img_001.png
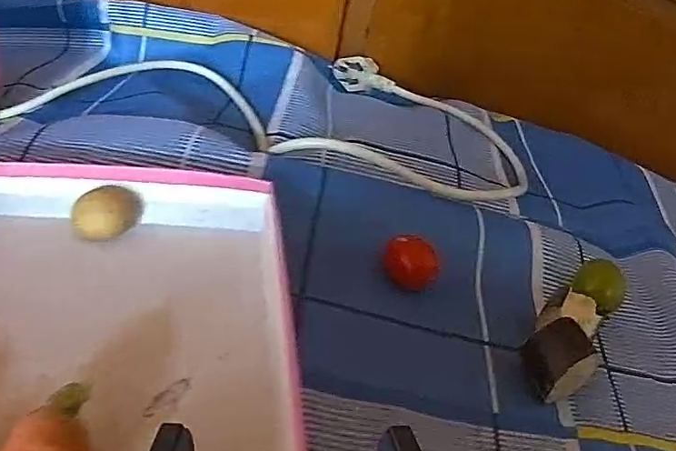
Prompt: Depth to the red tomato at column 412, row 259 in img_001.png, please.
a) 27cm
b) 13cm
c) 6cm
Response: a

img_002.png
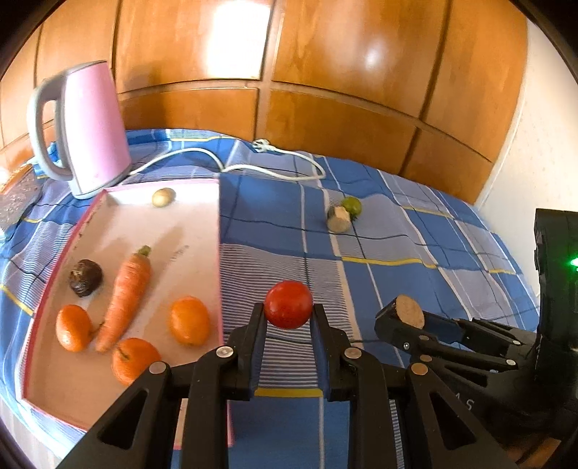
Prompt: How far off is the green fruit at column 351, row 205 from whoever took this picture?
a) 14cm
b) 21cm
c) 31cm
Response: c

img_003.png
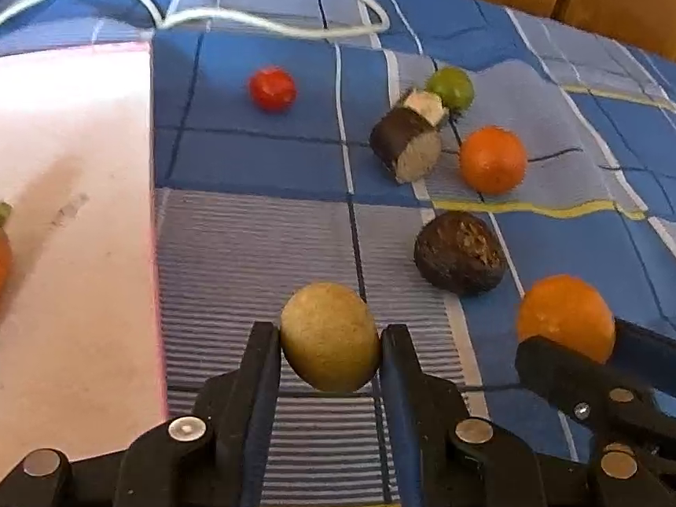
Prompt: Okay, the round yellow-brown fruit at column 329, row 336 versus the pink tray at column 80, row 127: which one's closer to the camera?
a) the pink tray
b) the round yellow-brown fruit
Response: b

